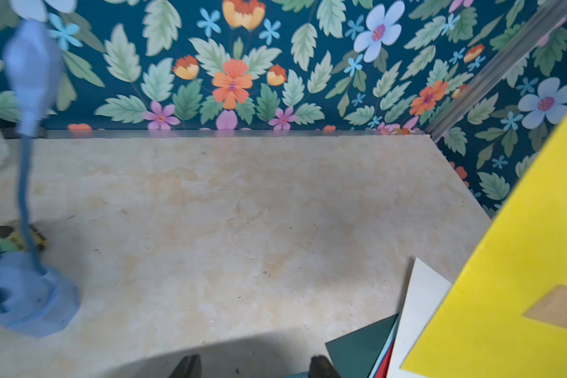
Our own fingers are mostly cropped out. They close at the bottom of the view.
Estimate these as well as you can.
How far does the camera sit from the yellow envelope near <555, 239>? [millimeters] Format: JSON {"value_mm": 98}
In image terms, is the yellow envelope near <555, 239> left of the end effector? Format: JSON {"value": false}
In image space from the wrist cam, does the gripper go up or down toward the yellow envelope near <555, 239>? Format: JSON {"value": "up"}
